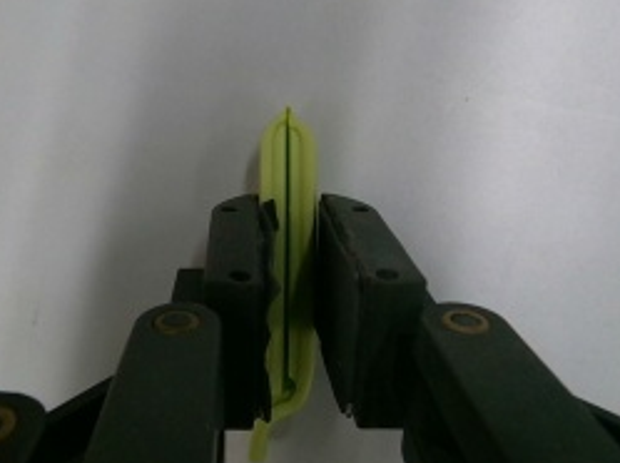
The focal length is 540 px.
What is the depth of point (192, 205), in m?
0.118
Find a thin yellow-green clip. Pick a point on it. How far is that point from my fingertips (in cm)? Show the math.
Where the fingertips would meet: at (302, 251), depth: about 11.2 cm
Thin yellow-green clip: at (287, 148), depth: about 9.6 cm
Forward = object depth - fingertip depth = 9.6 - 11.2 = -1.6 cm
Right of the fingertips: about -0.4 cm
Down from the fingertips: about -1.9 cm
Total distance = sqrt(forward^2 + right^2 + down^2) = sqrt((-1.6)^2 + (-0.4)^2 + (-1.9)^2) = 2.5 cm
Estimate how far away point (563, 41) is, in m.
0.103
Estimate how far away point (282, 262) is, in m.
0.093
